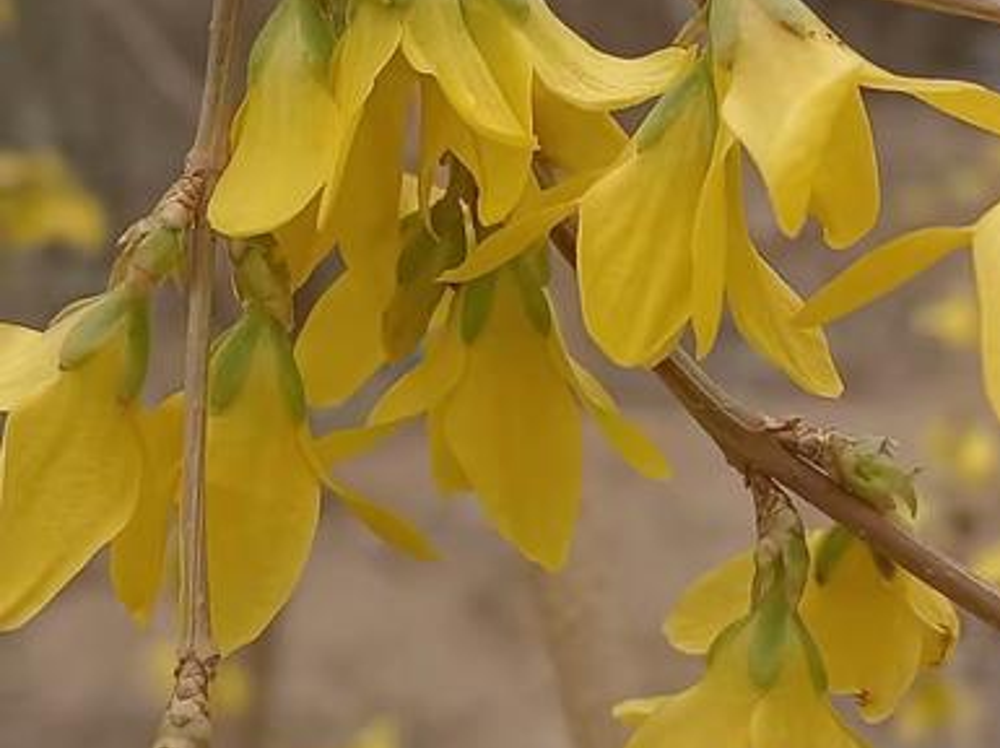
Sanity check: how long is the yellow petal at pixel <258, 505> really in centimeters? Just the number. 2.0
Jaw opening for the yellow petal at pixel <258, 505> in centimeters? Just the number. 0.7
